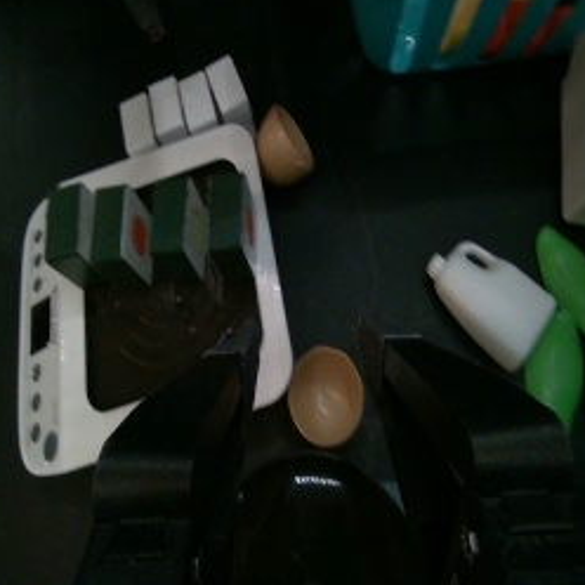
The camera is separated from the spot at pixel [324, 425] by 226 mm.
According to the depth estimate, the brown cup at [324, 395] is 234 mm from the camera.
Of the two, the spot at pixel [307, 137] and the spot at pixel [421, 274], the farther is the spot at pixel [307, 137].
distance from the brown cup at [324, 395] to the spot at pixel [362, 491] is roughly 65 mm
